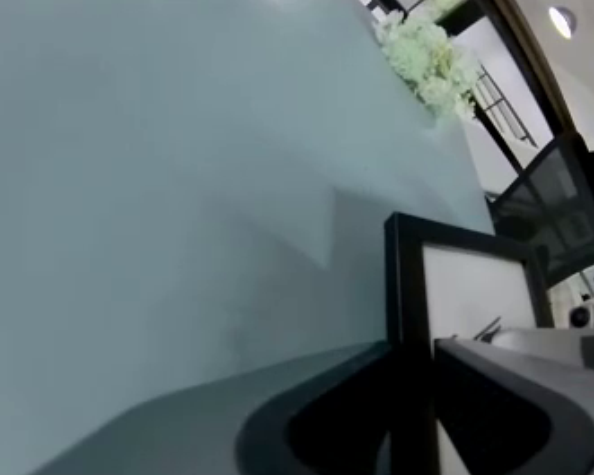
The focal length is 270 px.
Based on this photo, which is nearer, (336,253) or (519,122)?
(336,253)

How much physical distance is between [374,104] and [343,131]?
81mm

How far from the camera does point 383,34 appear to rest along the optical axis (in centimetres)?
30.9

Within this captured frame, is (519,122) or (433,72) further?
(519,122)

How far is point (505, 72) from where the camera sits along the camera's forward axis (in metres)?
3.441

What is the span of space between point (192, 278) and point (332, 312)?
5.9 cm

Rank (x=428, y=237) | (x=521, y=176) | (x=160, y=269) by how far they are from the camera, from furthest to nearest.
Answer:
(x=521, y=176), (x=428, y=237), (x=160, y=269)

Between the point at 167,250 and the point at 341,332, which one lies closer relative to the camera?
the point at 167,250

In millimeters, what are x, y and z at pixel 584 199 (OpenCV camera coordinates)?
(806, -94, 475)

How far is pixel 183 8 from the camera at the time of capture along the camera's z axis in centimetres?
13.7

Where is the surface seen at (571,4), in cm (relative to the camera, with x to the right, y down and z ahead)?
(400.0, -387.8, 181.9)

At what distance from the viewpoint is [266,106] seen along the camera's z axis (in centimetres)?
14.8

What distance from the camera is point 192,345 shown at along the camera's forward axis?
0.089 m

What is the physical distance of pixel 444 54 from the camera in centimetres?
28.2

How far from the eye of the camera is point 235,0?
0.168 metres

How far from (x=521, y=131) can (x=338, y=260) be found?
5097mm

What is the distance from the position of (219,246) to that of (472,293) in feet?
0.368

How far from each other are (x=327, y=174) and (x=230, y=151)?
56 millimetres

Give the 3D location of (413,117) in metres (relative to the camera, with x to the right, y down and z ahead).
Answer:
(0.133, -0.147, 0.283)

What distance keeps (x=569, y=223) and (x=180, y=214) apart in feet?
3.054

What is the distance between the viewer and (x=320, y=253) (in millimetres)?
131

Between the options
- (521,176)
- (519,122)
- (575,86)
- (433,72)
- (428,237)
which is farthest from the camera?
(519,122)

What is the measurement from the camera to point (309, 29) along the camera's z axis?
0.216 metres
